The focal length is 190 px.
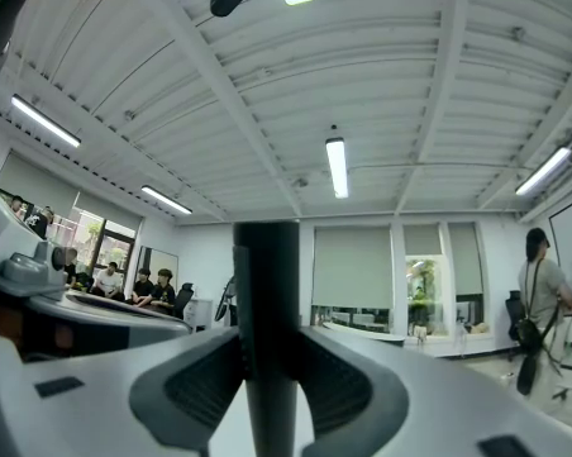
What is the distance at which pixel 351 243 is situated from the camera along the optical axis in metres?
3.736

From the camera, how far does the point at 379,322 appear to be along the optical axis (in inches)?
123.37

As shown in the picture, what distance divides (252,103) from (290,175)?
125.4 centimetres

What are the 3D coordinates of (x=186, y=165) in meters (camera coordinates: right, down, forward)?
(-1.602, -1.039, 2.797)

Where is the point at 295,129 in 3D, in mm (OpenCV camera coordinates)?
(118, -1146, 2084)

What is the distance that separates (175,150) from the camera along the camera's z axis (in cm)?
244.1

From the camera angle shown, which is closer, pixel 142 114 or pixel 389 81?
pixel 389 81

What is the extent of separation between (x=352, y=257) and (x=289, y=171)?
205.7cm

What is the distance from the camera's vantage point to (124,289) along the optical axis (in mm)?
3726

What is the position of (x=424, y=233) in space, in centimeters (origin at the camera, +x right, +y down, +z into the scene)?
(268.1, 8.6, 328.3)

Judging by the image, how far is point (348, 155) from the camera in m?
2.409

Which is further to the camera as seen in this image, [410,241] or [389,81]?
[410,241]

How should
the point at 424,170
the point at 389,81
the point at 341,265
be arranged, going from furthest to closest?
the point at 341,265 > the point at 424,170 > the point at 389,81

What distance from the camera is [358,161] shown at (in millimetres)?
2505

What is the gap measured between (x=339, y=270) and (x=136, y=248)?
488.5 centimetres

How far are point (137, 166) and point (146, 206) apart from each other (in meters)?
2.042

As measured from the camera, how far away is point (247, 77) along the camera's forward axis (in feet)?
4.851

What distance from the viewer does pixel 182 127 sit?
80.19 inches

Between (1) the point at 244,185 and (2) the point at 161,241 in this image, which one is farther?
(2) the point at 161,241

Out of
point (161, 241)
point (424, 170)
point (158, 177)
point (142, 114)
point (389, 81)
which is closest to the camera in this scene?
point (389, 81)

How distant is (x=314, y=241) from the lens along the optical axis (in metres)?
3.986

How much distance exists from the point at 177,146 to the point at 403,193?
137.59 inches

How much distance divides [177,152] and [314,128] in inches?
77.95
